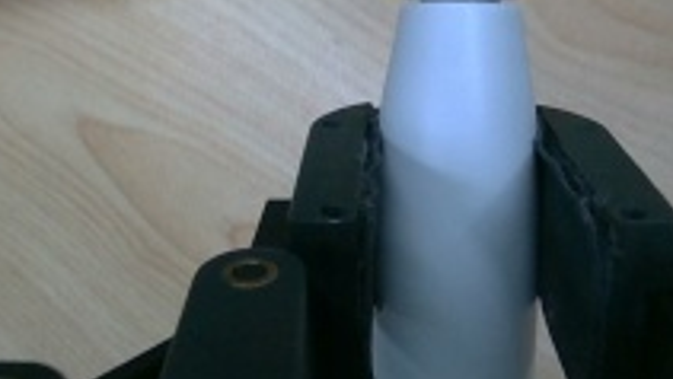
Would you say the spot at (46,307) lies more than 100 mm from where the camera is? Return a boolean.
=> true
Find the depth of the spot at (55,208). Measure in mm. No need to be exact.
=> ~199 mm
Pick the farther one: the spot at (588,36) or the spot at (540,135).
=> the spot at (588,36)
